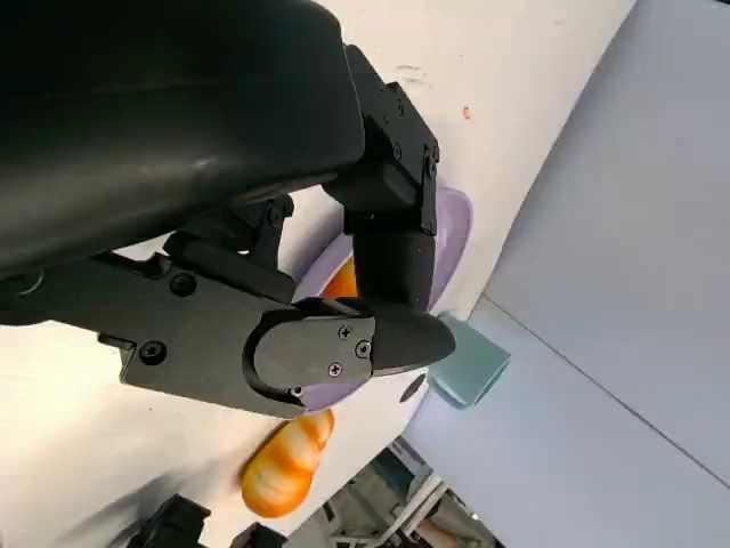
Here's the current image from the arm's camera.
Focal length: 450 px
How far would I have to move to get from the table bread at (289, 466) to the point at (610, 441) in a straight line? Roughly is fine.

~40 cm.

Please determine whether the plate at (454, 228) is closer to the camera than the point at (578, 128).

Yes.

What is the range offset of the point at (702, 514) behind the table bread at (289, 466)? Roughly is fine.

~13 cm.

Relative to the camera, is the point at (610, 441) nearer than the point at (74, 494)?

No.

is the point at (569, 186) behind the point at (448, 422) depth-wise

No.

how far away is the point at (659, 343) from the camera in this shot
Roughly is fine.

~47 cm.

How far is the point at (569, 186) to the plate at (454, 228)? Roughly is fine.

~21 cm.

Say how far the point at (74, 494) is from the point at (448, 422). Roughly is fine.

~55 cm.

